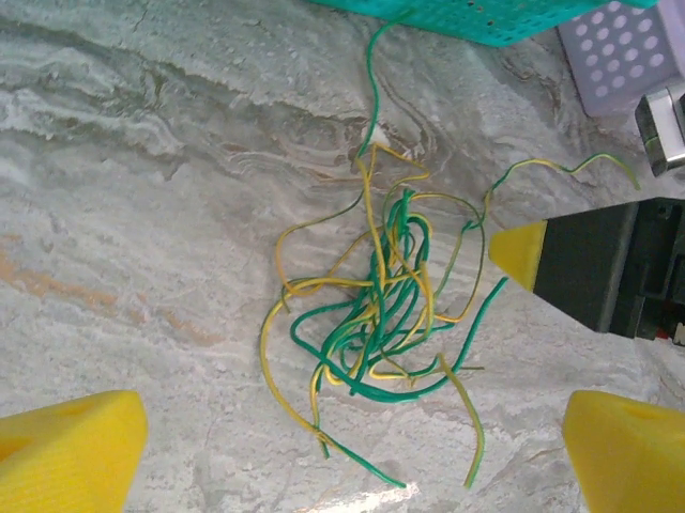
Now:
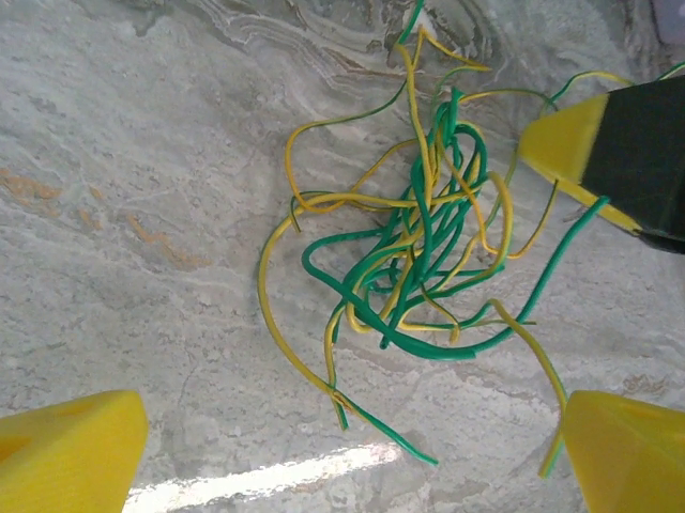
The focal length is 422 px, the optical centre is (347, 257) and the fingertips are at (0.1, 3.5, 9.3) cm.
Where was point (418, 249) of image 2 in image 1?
[378, 318]
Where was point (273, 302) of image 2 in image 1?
[272, 365]
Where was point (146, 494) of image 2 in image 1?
out of view
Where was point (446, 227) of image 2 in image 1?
[404, 295]
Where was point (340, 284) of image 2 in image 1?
[317, 350]
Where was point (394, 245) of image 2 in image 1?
[361, 315]
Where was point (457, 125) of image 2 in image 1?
[409, 217]
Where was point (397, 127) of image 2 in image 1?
[362, 219]
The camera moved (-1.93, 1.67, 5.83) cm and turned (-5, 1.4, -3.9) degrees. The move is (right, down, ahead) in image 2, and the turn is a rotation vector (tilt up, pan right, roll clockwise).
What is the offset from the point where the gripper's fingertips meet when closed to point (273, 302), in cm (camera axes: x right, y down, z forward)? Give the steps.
Same point in image 1: (272, 365)
Lens distortion: small
With the camera's turn undone = (272, 365) rotated by (5, -1.4, 3.9) degrees = (257, 321)
Shift in y = 321 - 302 = 19 px
Pixels from centre = 321 - 257 = 64 px
Depth = (focal length * move down - pixels from centre * move ahead) / shift = (422 * 1.67 - 64 * 5.83) / 19 = (704.74 - 373.12) / 19 = 331.62 / 19 = 17.5 cm
Right of the camera = (x - centre x) * depth / focal length = (273 - 347) * 17.5 / 422 = -3.1 cm
Down from the camera = (y - centre y) * depth / focal length = (302 - 257) * 17.5 / 422 = 1.9 cm
From the fingertips = (right, down, depth) - fingertips = (-3.1, 1.9, 17.5) - (0.1, 3.5, 9.3) = (-3.2, -1.6, 8.2) cm
Would closing now pinch that exact spot? no
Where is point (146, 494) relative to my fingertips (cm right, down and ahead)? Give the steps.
Same point in image 1: out of view, so can't triangulate
Depth by eye: about 14.4 cm
Right of the camera: about -7.0 cm
Down from the camera: about 8.2 cm
From the fingertips = (right, down, depth) - fingertips = (-7.0, 8.2, 14.4) - (0.1, 3.5, 9.3) = (-7.1, 4.7, 5.1) cm
Would closing now pinch that exact spot? no
